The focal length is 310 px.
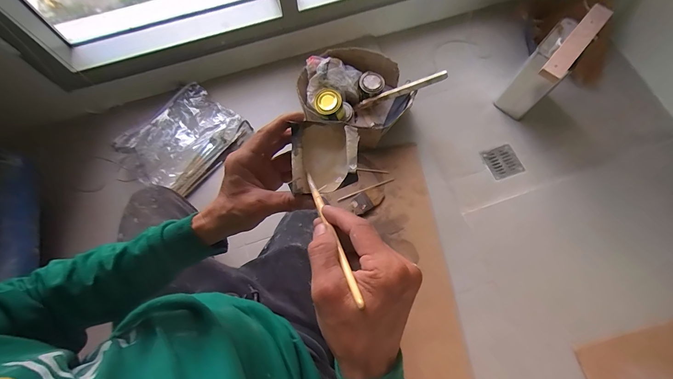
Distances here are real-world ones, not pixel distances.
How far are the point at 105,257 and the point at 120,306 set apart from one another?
6.7 centimetres

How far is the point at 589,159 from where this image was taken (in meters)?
0.980

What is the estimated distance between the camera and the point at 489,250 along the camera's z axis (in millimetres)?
832

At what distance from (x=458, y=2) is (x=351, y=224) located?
1126 millimetres

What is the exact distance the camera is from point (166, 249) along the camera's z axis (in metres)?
0.347

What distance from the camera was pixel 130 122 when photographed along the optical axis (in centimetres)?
99.7

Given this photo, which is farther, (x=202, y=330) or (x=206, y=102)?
(x=206, y=102)

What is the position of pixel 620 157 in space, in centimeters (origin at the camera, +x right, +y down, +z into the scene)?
(89.7, -10.0, 97.7)

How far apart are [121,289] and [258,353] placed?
175 mm

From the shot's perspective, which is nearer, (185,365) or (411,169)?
(185,365)

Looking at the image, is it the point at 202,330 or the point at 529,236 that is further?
the point at 529,236

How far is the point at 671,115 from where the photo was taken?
3.352ft

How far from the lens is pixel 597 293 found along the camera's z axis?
2.517 ft

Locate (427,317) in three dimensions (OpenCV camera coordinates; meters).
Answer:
(0.208, 0.292, 0.708)

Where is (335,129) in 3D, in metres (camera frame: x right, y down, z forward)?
(-0.001, -0.067, 0.344)

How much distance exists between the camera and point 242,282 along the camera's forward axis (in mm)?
551

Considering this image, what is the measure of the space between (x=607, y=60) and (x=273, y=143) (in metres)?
1.343

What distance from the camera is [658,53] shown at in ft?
3.338

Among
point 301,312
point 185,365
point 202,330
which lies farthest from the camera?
point 301,312

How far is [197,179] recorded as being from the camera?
0.884m

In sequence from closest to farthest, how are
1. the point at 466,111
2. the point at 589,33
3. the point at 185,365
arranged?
the point at 185,365, the point at 589,33, the point at 466,111

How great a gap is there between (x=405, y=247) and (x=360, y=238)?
63.6 centimetres

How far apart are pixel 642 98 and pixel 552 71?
1.916 feet
